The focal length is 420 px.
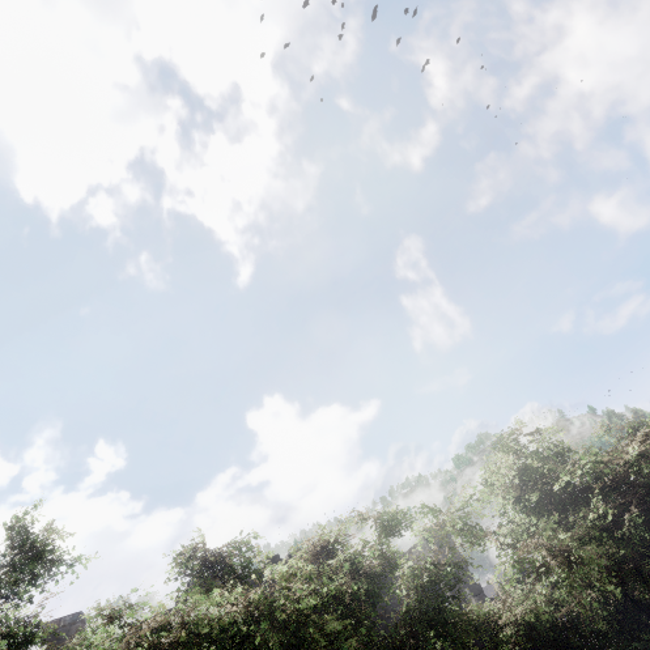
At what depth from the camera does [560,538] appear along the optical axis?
38.7 ft

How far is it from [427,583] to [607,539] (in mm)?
5595

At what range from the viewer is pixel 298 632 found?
323 inches

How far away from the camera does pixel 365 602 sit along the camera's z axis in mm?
11784

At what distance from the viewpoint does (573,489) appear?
15.9m

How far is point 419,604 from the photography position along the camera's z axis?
974cm

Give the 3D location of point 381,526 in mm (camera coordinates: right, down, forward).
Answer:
(1694, 5925, 12643)

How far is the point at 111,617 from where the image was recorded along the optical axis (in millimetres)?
9753

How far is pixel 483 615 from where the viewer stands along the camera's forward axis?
13.5 metres

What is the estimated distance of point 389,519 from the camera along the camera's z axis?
12.5 m

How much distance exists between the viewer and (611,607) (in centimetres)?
1305

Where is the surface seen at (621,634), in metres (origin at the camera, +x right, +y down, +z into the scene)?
(8.87, 9.24, 12.85)

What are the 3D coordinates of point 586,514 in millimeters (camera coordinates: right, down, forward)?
(8044, 5832, 13006)
